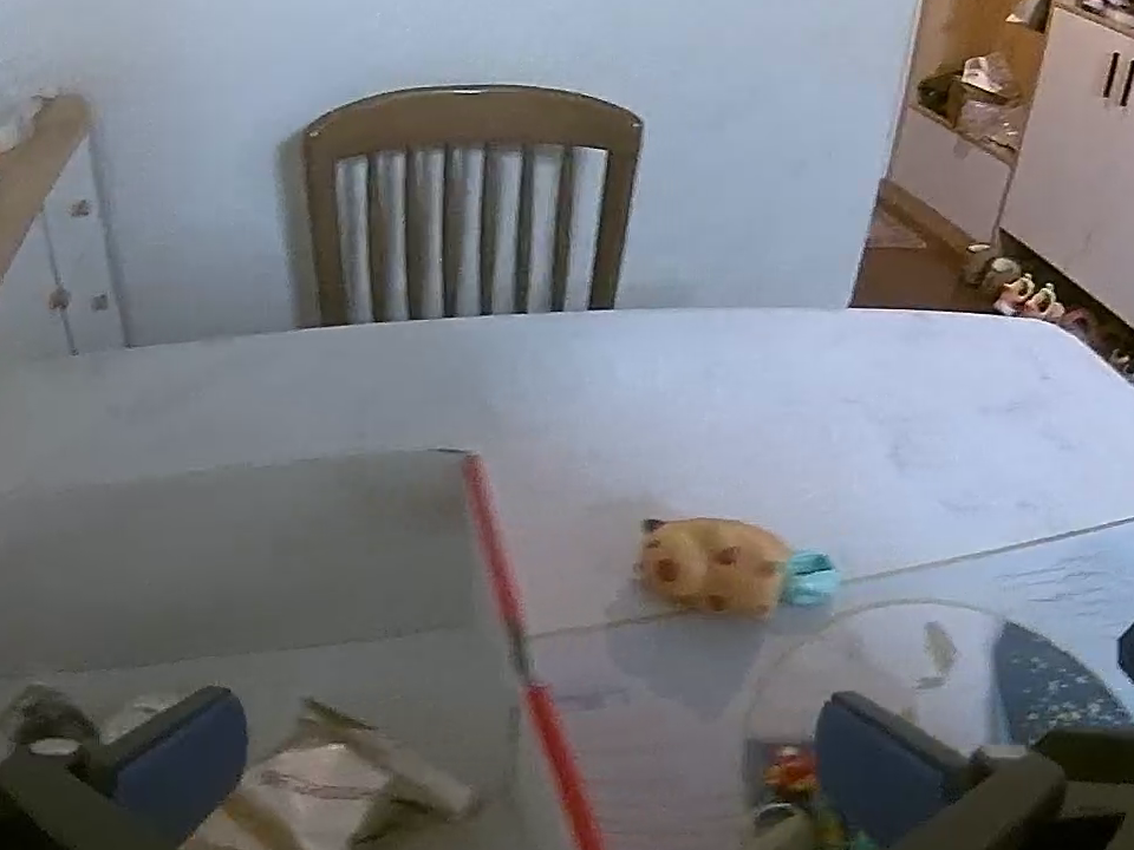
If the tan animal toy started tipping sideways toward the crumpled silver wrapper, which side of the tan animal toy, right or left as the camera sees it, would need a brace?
left
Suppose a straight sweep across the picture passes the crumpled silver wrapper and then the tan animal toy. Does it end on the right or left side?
right
